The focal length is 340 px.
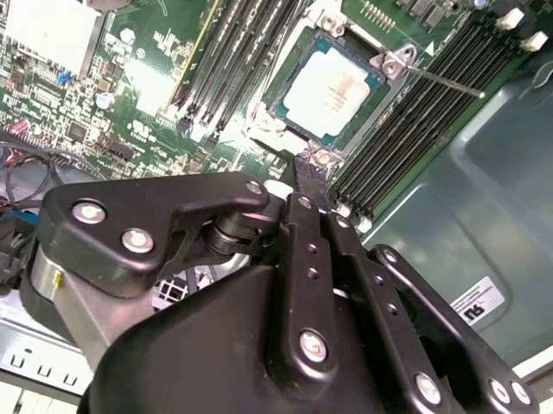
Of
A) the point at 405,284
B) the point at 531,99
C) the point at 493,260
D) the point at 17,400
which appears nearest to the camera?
the point at 405,284

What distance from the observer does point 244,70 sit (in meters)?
0.211

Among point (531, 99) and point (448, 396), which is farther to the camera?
point (531, 99)

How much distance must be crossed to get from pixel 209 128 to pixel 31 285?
16.7 centimetres

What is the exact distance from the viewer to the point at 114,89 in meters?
0.222

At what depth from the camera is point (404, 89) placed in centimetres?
21.6

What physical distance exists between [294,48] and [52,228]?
18.0 cm

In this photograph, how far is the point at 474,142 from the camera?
22.0cm

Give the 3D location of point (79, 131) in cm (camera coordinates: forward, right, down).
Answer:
(23.7, -13.7, -5.2)

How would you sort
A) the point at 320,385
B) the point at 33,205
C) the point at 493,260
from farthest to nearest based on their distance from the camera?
1. the point at 33,205
2. the point at 493,260
3. the point at 320,385

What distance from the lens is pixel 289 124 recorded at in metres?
0.227

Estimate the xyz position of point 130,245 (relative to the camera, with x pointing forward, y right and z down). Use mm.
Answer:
(68, -29, 8)

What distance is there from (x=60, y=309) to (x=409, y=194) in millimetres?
228

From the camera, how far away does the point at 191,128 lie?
8.61 inches

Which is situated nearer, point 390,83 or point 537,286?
point 537,286

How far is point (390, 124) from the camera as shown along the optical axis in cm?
22.7

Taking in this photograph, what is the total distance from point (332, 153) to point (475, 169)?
89mm

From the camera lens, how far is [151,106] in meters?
0.228

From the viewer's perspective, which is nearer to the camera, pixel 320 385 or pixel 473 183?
pixel 320 385

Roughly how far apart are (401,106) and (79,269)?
209 millimetres

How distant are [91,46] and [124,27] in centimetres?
2.3

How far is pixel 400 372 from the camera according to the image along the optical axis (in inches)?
2.59

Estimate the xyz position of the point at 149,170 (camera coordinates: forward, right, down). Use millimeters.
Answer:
(252, -92, -26)
